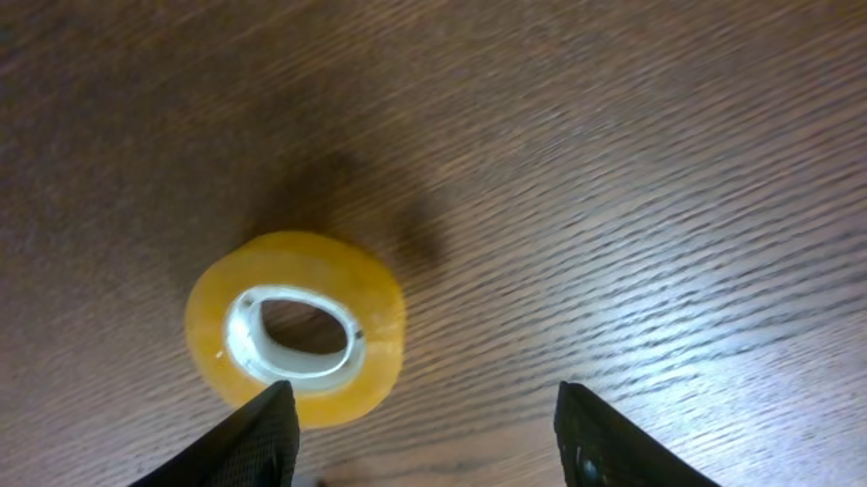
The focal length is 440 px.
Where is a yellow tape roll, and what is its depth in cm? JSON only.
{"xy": [295, 265], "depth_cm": 11.1}
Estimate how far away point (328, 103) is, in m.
0.119
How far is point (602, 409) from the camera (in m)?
0.078
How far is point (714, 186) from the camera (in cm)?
12.6
